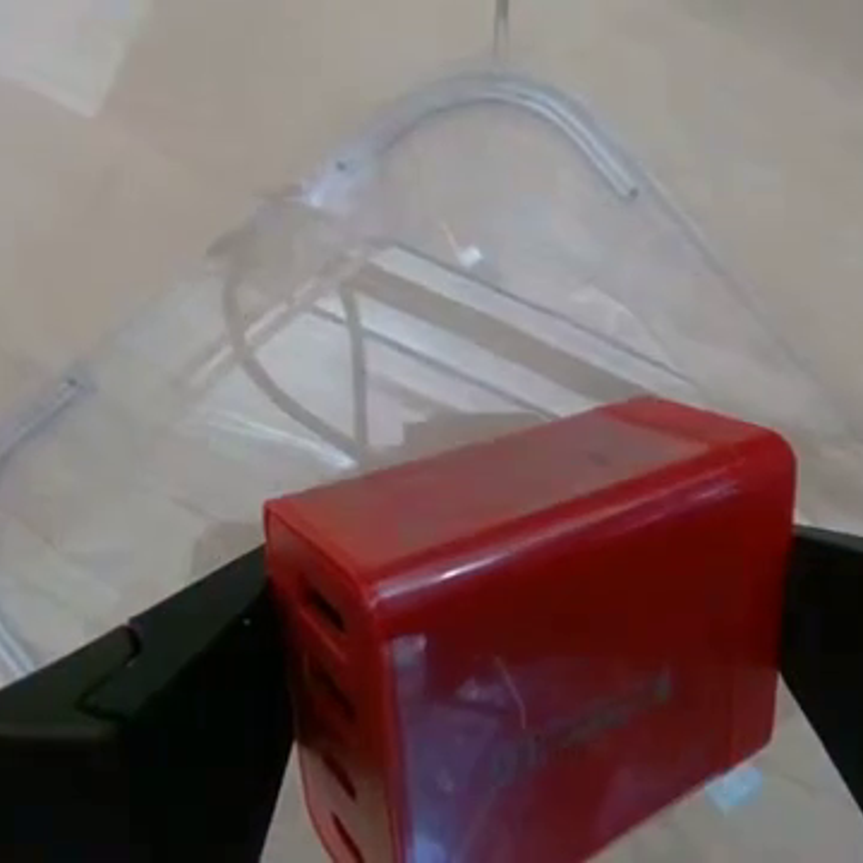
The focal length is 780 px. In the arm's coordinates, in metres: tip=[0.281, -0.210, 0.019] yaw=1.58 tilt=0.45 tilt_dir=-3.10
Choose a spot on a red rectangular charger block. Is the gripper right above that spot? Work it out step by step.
Red rectangular charger block: at (533, 629)
Going straight down, the gripper lands at: (547, 560)
Error right in the image ≈ -0.004 m
Error up in the image ≈ -0.005 m
Image right, in the arm's axes = (cos(yaw), sin(yaw)) = (cos(1.58), sin(1.58)) = (-0.009, 1.000)
Image up, in the arm's axes = (-sin(yaw), cos(yaw)) = (-1.000, -0.009)
Move = error right · image right + error up · image up = -0.004 · (-0.009, 1.000) + (-0.005) · (-1.000, -0.009) = (0.005, -0.004) m
New position = tip + move = (0.281, -0.210) + (0.005, -0.004) = (0.286, -0.214) m
Length of the move = √(0.005² + (-0.004)²) = 0.006 m
Lined up (within 0.02 m)? 0.006 < 0.02, so yes
